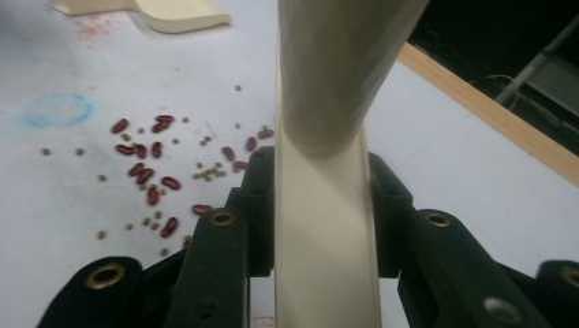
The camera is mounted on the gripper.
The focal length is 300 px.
Would you say point 176,30 or point 149,241 is farther from the camera?

point 176,30

Kindly provide the distance between point 269,178 and point 164,105. Roughly is fine.

23cm

So how far away from us is point 346,315 in this picture? Roughly is fine.

7cm

